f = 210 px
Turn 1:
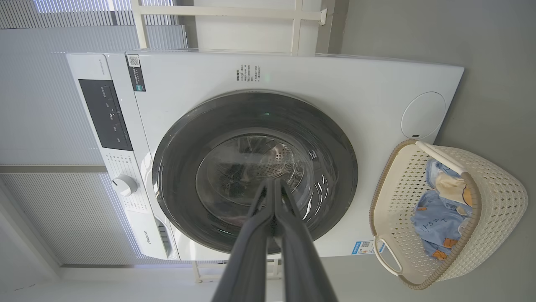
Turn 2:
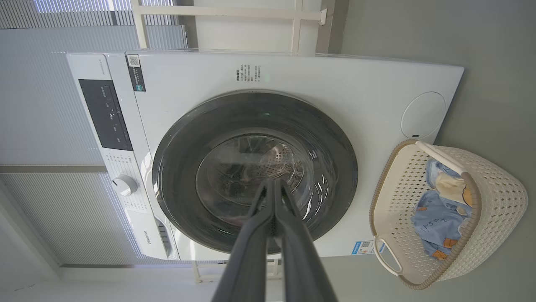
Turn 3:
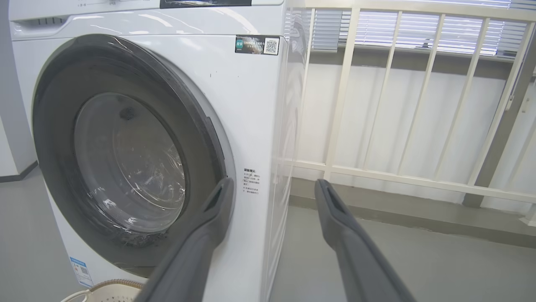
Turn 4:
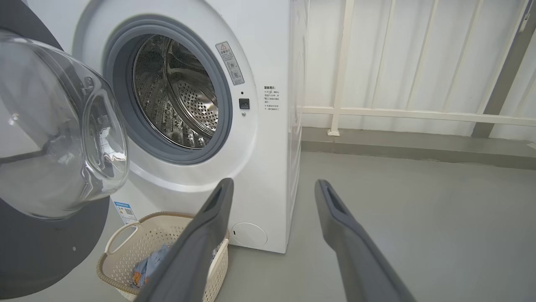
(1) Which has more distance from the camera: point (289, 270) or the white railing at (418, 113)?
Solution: the white railing at (418, 113)
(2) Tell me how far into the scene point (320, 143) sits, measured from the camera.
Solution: 1137 mm
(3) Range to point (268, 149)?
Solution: 438 mm
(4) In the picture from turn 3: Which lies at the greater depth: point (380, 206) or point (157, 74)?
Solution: point (380, 206)
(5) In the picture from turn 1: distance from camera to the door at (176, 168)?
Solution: 440 mm
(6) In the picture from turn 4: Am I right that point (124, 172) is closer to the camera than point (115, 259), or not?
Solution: yes
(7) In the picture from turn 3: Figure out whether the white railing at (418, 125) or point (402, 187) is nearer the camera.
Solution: the white railing at (418, 125)
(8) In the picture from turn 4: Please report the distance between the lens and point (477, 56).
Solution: 943 mm
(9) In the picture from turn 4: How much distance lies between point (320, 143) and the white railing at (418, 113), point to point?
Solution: 537 mm
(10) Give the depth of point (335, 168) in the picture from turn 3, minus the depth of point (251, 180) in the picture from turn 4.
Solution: 629 mm
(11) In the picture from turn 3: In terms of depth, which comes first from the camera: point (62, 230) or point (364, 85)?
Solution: point (62, 230)
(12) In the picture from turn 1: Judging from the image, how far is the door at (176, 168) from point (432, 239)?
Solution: 567 mm
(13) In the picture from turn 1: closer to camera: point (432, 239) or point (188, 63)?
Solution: point (188, 63)
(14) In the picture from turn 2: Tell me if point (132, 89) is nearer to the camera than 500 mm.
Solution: yes
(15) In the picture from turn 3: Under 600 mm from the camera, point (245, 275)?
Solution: yes
